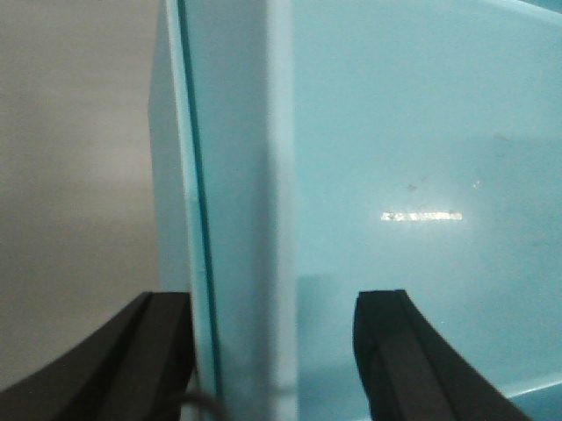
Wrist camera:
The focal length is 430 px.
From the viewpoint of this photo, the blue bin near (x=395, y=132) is 19.0cm away.
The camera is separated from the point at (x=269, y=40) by 8.1cm.
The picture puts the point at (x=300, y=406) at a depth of 16.6cm.
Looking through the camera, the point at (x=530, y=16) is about 26.0cm away.
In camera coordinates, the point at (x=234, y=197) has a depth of 9.9cm.
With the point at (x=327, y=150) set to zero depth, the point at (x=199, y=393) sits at -7.3cm.
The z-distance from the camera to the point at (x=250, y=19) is 8.7cm.
